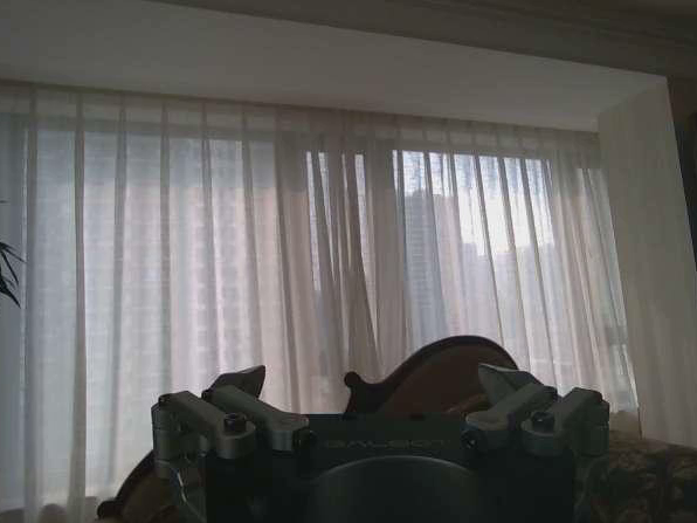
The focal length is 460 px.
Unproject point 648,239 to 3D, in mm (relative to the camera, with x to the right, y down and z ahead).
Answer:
(1542, -114, 2350)

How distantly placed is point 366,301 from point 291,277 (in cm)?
43.1

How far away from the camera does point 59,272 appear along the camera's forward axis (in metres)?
2.115

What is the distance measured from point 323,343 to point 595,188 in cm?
226.6

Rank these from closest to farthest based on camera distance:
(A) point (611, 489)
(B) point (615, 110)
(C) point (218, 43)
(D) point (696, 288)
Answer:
(A) point (611, 489)
(C) point (218, 43)
(D) point (696, 288)
(B) point (615, 110)

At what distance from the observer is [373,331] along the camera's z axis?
2553mm

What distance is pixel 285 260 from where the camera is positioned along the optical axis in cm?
245.6

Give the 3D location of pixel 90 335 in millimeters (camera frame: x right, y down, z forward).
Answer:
(-1187, 340, 2109)

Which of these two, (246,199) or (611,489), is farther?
(246,199)

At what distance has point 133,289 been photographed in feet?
7.211

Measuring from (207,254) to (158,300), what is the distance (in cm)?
32.2

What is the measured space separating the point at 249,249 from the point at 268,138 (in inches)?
24.72

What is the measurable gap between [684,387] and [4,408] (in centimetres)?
311.7

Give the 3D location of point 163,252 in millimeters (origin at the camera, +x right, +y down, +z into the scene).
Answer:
(-910, -45, 2265)

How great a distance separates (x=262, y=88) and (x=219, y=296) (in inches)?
40.82

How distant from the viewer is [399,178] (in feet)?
9.123

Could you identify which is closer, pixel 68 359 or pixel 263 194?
pixel 68 359

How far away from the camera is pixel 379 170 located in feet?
8.991

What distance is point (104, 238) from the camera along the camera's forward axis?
2.192m

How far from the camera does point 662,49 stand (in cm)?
223.4

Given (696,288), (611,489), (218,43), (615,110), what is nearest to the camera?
(611,489)

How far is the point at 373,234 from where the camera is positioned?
2659mm
